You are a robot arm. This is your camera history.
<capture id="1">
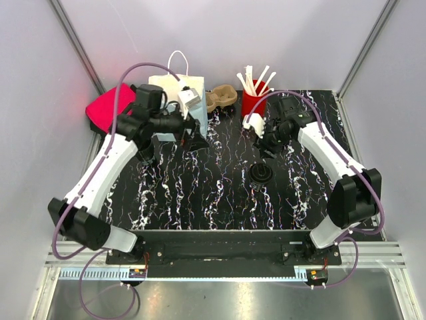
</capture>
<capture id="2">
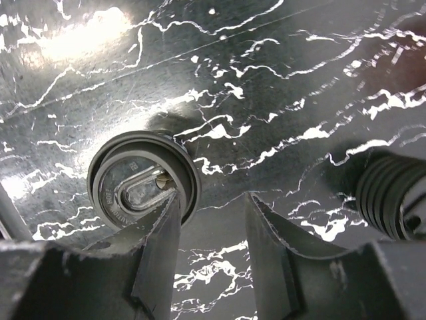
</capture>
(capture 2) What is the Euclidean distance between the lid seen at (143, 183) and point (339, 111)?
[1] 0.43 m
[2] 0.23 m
[2]
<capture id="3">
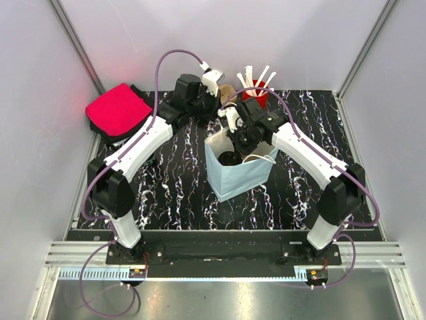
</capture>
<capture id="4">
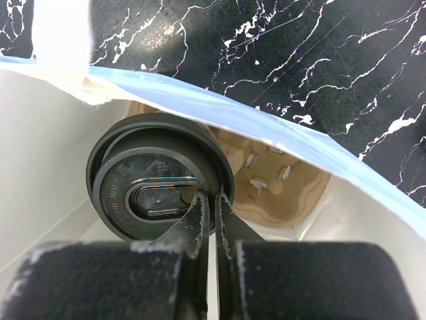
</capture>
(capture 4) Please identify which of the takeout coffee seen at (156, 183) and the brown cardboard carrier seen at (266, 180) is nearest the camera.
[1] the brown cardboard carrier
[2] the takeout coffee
[2]
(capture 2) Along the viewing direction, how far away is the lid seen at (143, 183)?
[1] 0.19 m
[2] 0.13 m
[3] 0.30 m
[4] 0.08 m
[1]
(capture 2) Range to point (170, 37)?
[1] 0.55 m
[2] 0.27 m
[2]
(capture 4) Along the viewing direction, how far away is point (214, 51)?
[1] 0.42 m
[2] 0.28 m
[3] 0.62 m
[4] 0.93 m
[2]
